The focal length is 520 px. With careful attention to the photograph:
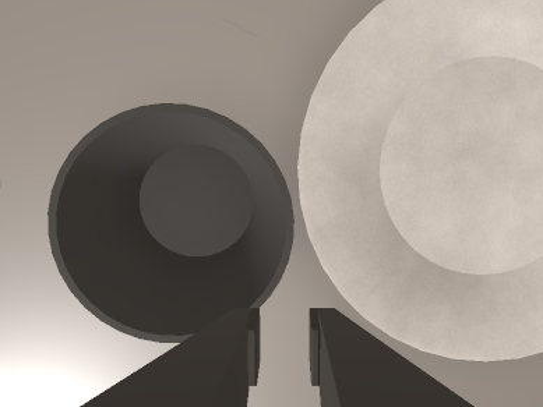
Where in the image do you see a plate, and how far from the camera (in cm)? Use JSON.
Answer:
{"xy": [494, 160], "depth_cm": 26.5}

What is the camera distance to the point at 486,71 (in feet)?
0.849

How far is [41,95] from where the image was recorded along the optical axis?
0.261 m

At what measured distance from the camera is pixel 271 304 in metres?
0.277

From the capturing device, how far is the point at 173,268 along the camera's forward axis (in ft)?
0.830

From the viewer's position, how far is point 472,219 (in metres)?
0.269

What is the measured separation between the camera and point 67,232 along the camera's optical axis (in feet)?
0.660

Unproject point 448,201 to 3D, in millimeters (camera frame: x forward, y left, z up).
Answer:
(267, -92, 1)

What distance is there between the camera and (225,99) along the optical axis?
0.861 ft

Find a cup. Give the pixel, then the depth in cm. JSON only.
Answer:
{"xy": [169, 220], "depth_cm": 26.6}

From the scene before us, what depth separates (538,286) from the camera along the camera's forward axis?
0.884 ft
